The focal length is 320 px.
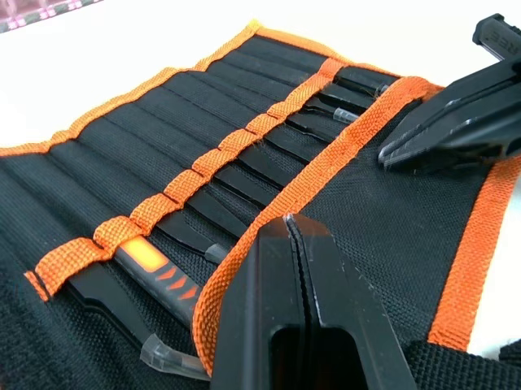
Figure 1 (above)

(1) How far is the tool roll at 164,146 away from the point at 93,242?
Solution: 0.053 metres
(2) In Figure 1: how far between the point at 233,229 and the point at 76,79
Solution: 0.142 metres
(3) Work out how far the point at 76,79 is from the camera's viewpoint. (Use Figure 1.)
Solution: 0.180 metres
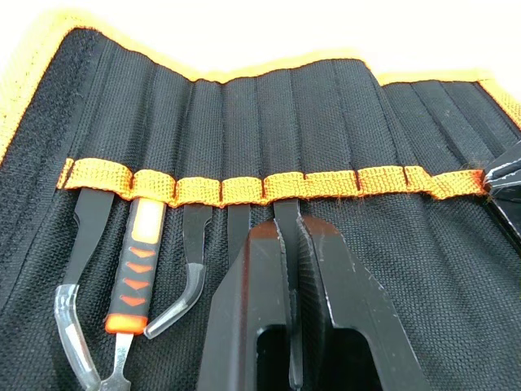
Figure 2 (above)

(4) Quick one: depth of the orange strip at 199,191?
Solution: 0.108 metres
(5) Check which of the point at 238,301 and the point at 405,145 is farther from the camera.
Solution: the point at 405,145
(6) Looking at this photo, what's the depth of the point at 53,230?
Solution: 0.090 metres
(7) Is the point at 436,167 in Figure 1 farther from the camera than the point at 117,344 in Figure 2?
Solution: yes
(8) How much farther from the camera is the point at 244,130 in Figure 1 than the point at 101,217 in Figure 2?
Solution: 0.048 metres
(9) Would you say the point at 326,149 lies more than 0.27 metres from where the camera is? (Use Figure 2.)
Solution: no
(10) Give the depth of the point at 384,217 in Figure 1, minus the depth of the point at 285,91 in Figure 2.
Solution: -0.021 metres
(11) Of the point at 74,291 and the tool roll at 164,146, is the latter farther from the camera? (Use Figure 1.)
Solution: yes
